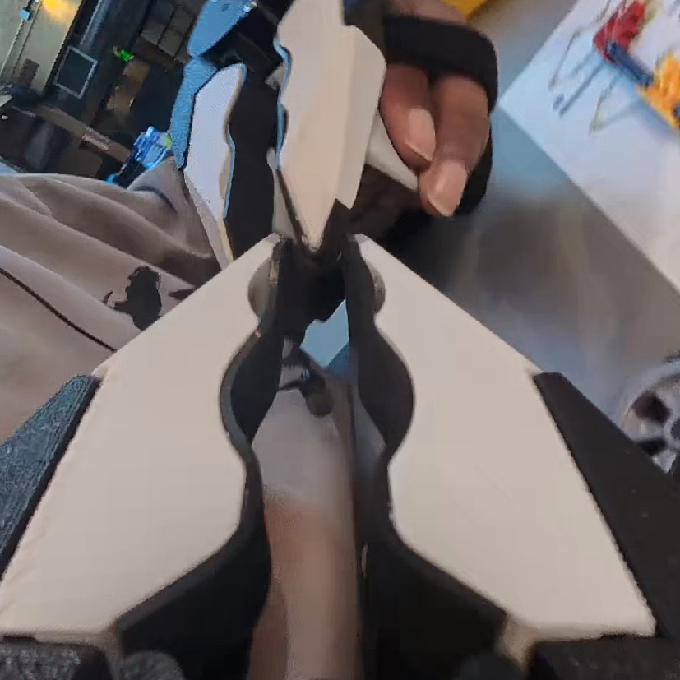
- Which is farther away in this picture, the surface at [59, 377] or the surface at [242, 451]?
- the surface at [59, 377]
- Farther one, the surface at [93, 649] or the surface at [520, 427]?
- the surface at [520, 427]
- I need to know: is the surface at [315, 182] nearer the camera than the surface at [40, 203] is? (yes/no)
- yes
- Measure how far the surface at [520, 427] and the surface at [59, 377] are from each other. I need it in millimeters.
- approx. 233 mm
